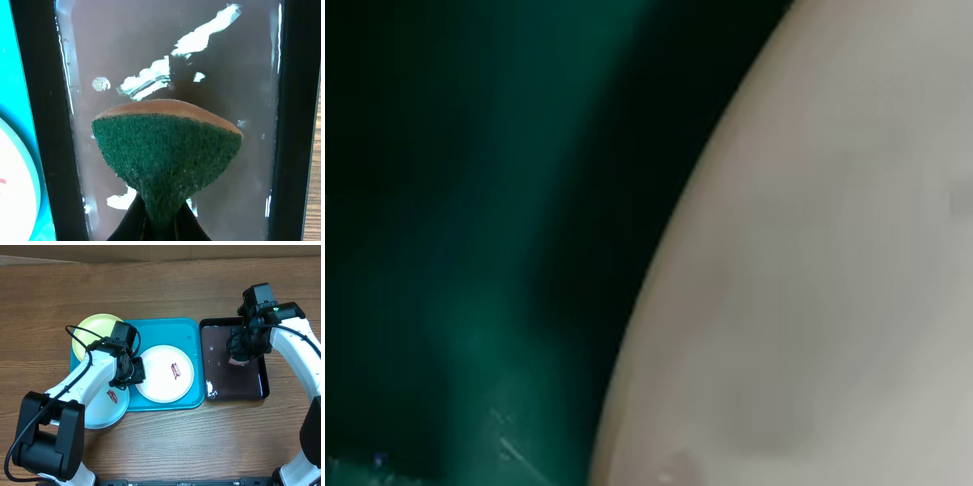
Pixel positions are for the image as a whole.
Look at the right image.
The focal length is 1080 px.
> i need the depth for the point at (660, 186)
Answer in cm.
Approx. 10.0 cm.
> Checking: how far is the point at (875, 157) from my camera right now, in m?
Approx. 0.099 m.
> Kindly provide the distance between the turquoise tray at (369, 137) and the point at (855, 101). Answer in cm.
Approx. 4.3 cm.
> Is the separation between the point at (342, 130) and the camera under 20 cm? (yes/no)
Yes.
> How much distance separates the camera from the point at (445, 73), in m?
Approx. 0.093 m.
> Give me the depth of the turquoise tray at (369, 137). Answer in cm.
Approx. 9.3 cm.
